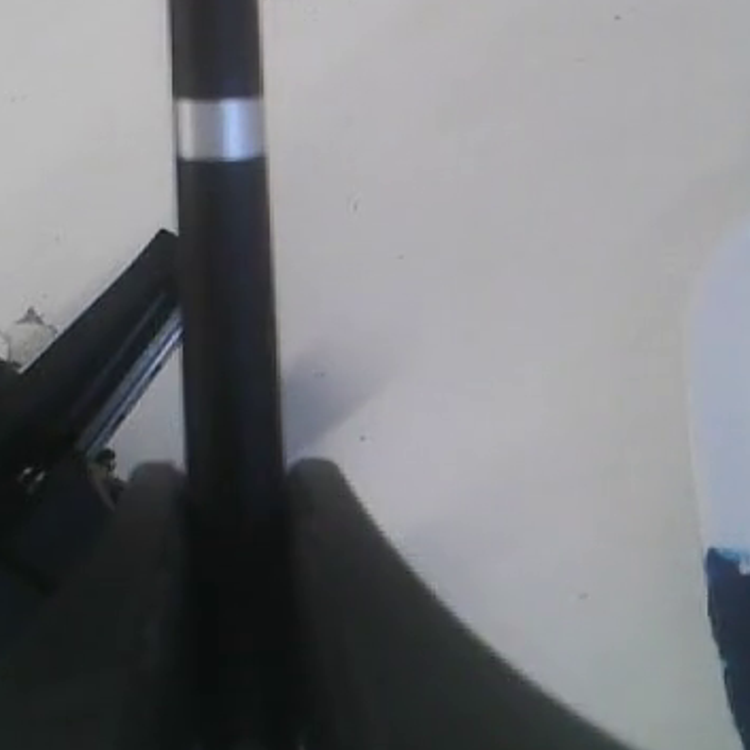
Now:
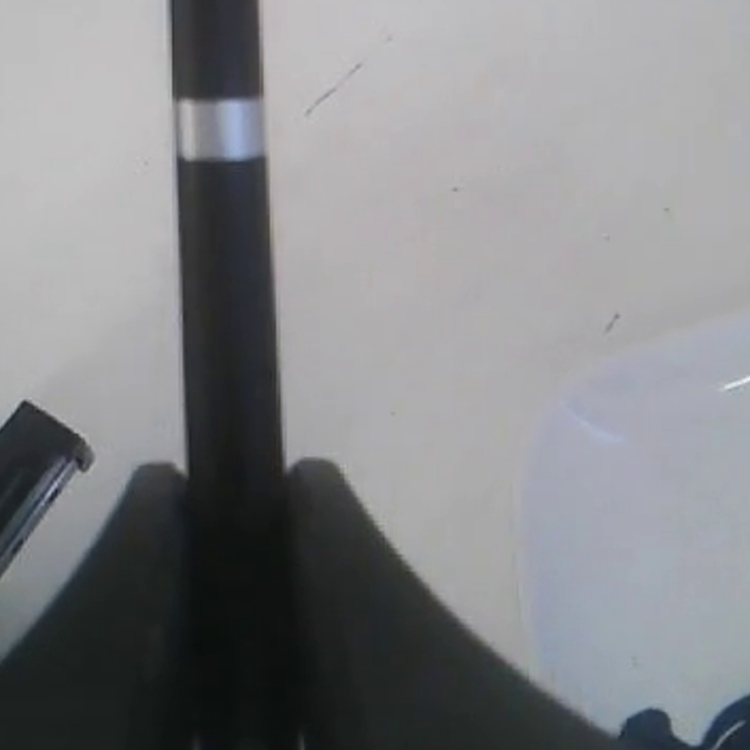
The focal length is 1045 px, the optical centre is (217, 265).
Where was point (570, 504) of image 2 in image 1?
[741, 342]
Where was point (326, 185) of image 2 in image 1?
[470, 14]
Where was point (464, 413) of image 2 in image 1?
[623, 249]
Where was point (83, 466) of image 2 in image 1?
hidden
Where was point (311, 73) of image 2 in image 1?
out of view
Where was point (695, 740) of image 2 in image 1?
out of view
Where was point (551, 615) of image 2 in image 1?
[716, 452]
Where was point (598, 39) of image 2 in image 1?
out of view
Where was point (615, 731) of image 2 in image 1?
out of view
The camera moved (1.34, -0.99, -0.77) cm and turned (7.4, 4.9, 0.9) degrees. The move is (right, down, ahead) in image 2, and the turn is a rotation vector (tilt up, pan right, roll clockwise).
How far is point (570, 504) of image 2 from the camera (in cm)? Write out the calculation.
Same point in image 1: (741, 342)
Lens distortion: small
Without the rotation = (741, 342) rotated by (-7.4, -4.9, -0.9) degrees = (643, 467)
Disparity in x = 643 - 570 = 73 px
Pixels from centre = 643 - 217 = 426 px
Depth = (focal length * move right - pixels from centre * move ahead) / disparity = (1045 * 1.34 - 426 * (-0.77)) / 73 = (1400.3 - (-328.02)) / 73 = 1728.32 / 73 = 23.7 cm
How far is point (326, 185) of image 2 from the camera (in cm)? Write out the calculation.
Same point in image 1: (470, 14)
Lens distortion: small
Without the rotation = (470, 14) rotated by (-7.4, -4.9, -0.9) degrees = (370, 153)
Disparity in x = 370 - 326 = 44 px
Pixels from centre = 370 - 217 = 153 px
Depth = (focal length * move right - pixels from centre * move ahead) / disparity = (1045 * 1.34 - 153 * (-0.77)) / 44 = (1400.3 - (-117.81)) / 44 = 1518.11 / 44 = 34.5 cm
